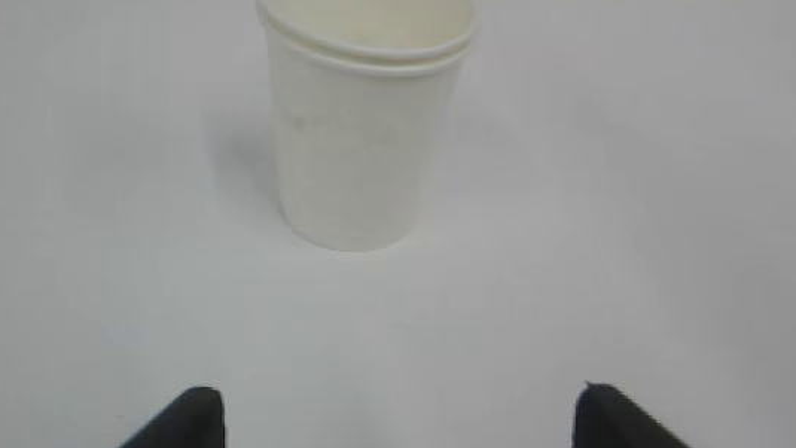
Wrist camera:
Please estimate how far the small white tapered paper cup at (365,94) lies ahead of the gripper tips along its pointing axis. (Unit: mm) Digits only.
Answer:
118
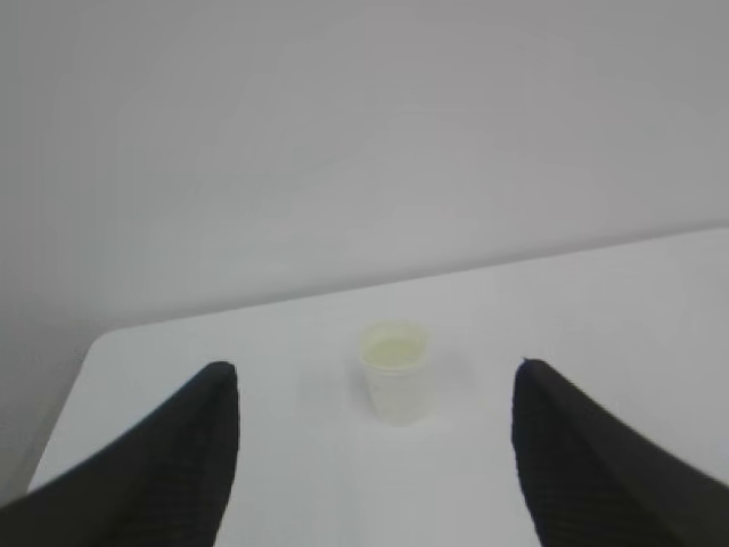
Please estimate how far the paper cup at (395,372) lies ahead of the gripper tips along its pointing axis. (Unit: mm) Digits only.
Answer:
302
